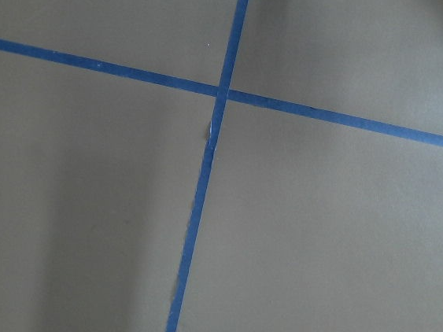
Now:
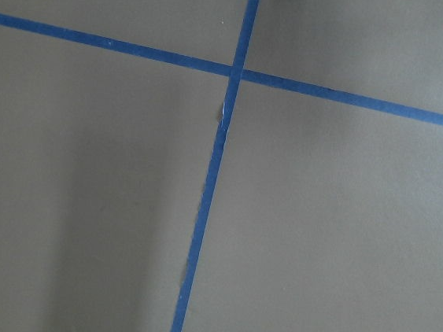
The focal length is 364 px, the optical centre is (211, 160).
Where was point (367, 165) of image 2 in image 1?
[349, 180]
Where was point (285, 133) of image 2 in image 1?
[270, 150]
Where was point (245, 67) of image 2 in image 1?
[230, 87]
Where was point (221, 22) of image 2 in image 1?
[207, 44]
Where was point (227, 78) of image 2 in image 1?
[214, 98]
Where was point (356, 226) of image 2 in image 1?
[340, 239]
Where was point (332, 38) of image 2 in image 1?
[313, 59]
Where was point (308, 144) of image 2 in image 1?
[292, 161]
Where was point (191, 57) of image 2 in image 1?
[178, 78]
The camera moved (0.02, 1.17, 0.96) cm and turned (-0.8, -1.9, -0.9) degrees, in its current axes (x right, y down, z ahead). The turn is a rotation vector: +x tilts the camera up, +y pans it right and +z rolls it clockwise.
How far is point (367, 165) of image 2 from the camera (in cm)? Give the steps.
In image 1: (349, 180)
Lens distortion: small
With the camera's turn undone = (349, 180) rotated by (0.8, 1.9, 0.9) degrees = (363, 177)
Disparity in y = 177 - 165 = 12 px
Pixels from centre = 177 - 160 = 17 px
Depth = (focal length * move down - pixels from centre * move ahead) / disparity = (364 * 1.17 - 17 * 0.96) / 12 = (425.88 - 16.32) / 12 = 409.56 / 12 = 34.1 cm
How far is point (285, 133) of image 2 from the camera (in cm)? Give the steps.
In image 1: (270, 150)
Lens distortion: small
With the camera's turn undone = (270, 150) rotated by (0.8, 1.9, 0.9) degrees = (283, 146)
Disparity in y = 146 - 133 = 13 px
Pixels from centre = 146 - 160 = -14 px
Depth = (focal length * move down - pixels from centre * move ahead) / disparity = (364 * 1.17 - (-14) * 0.96) / 13 = (425.88 - (-13.44)) / 13 = 439.32 / 13 = 33.8 cm
